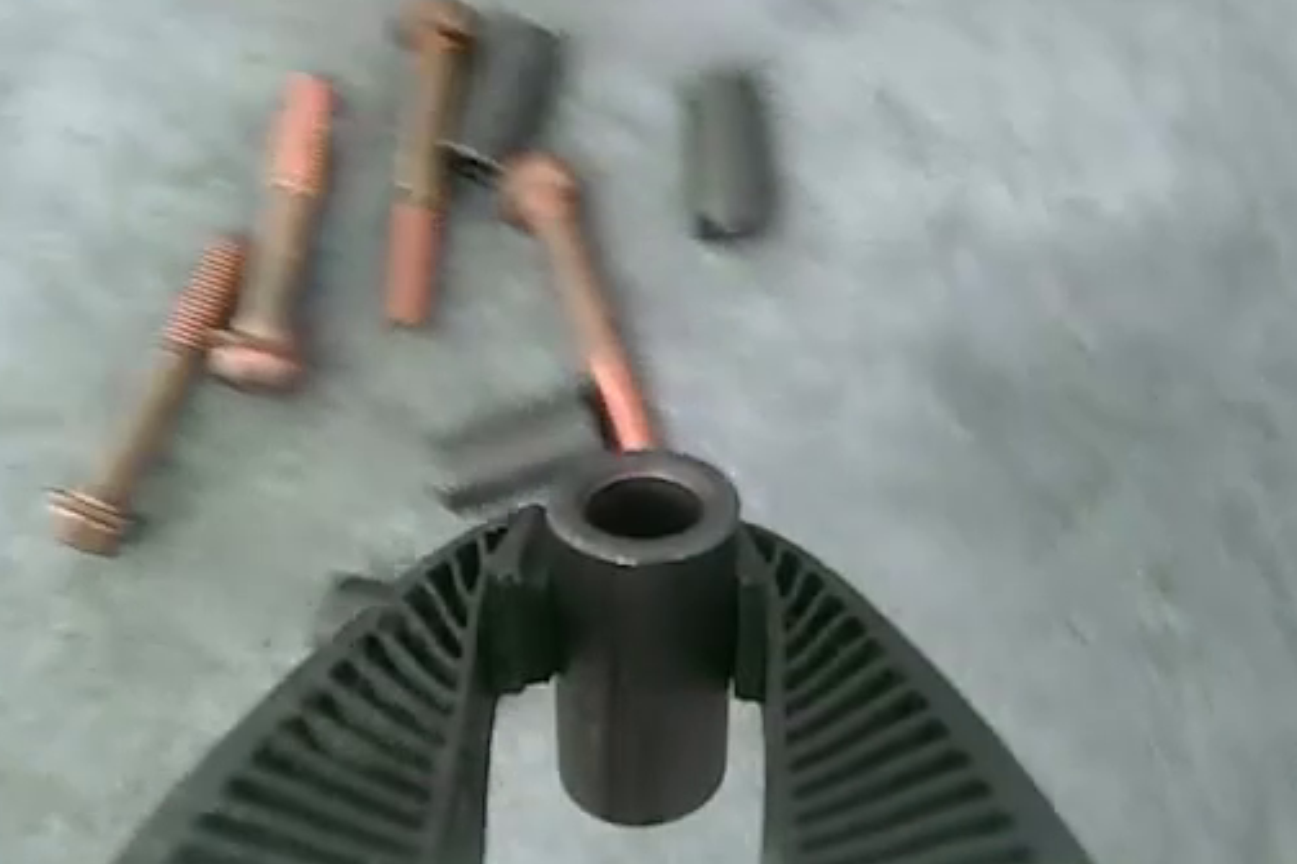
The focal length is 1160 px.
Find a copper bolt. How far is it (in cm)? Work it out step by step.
Position in the image: (91, 514)
Edges: (72, 544), (225, 237)
Apparent size = sqrt((225 - 72)^2 + (544 - 237)^2) = 343 px
Real size: about 7.3 cm
Depth = focal length * real size / apparent size = 1160 * 7.3 / 343 = 24.7 cm
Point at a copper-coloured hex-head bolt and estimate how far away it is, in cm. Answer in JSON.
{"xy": [256, 357], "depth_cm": 24.6}
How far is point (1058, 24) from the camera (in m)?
0.26
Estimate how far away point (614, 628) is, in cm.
11.7
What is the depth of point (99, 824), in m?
0.24
